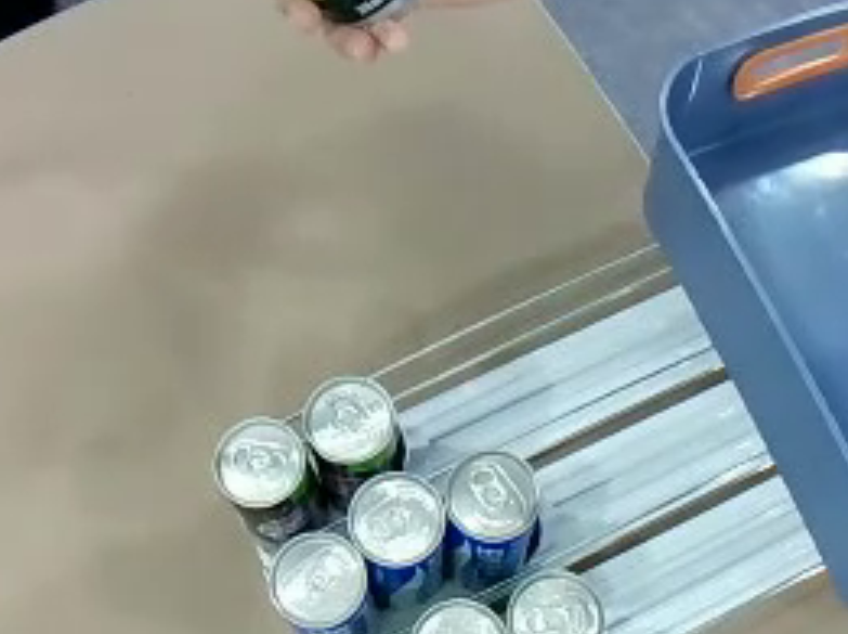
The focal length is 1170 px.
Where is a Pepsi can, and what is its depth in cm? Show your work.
Position in the image: (394, 521)
Endpoints: (352, 539), (443, 539)
Size in the image = 443 − 352 = 91 px
True size ≈ 4.8 cm
Distance from the camera = focal length × true size ÷ size in the image = 1170 × 4.8 ÷ 91 = 61.7 cm
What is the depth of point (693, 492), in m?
0.76
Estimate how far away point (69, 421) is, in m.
0.78
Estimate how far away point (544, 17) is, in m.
0.87
